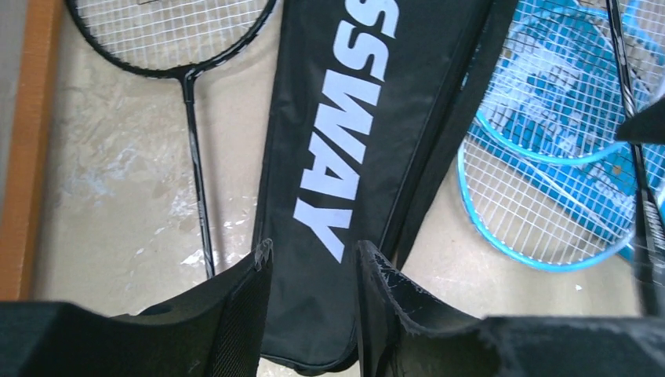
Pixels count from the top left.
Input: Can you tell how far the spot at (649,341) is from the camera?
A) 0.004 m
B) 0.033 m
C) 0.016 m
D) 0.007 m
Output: B
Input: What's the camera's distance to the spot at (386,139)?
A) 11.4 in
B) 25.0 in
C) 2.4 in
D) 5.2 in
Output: A
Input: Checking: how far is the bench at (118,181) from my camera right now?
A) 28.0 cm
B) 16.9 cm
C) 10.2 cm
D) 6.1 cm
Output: A
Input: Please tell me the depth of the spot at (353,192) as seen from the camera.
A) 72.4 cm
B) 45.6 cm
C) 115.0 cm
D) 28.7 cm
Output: D
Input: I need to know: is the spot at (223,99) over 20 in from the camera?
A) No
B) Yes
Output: A
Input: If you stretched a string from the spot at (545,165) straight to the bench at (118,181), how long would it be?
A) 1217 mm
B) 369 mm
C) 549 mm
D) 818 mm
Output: B
